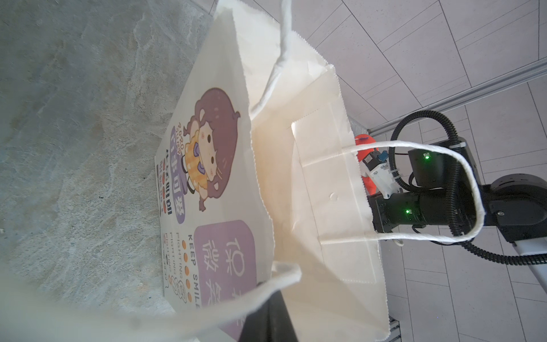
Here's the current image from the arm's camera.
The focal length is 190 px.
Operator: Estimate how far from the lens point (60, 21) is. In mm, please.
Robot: The depth is 273 mm.
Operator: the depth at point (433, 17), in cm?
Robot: Roughly 47.6 cm from the viewpoint.
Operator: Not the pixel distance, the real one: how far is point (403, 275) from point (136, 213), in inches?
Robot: Straight line: 36.0 in.
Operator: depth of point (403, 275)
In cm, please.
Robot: The depth is 74.2 cm.
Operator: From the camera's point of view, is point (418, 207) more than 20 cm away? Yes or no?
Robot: yes
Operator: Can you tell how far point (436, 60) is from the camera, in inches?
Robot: Depth: 22.4 in.
